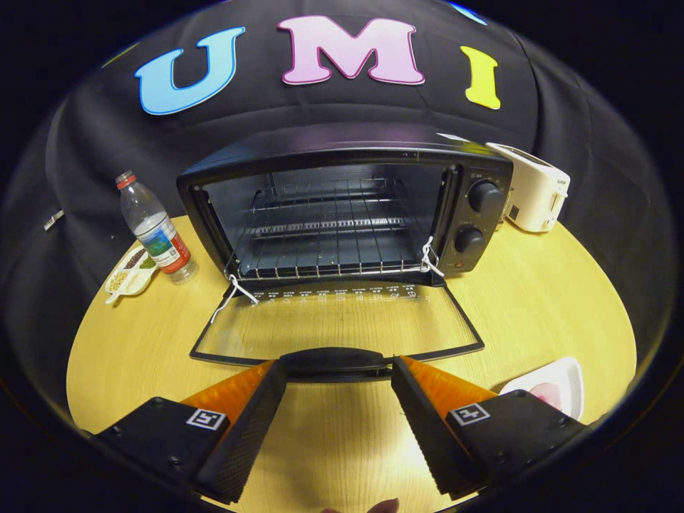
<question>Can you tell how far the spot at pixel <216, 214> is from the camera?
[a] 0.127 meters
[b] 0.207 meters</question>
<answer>[b] 0.207 meters</answer>
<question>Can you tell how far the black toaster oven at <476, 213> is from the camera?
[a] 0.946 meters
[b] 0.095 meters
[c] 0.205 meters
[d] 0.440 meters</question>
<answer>[c] 0.205 meters</answer>
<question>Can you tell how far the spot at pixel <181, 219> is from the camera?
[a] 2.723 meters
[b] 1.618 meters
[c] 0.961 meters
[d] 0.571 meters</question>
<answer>[d] 0.571 meters</answer>
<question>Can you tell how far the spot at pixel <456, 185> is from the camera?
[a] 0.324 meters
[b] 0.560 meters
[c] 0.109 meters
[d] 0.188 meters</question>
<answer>[d] 0.188 meters</answer>
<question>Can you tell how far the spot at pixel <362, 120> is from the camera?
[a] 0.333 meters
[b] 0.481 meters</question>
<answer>[b] 0.481 meters</answer>
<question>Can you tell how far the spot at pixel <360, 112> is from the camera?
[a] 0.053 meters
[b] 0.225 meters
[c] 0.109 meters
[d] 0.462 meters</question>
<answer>[d] 0.462 meters</answer>
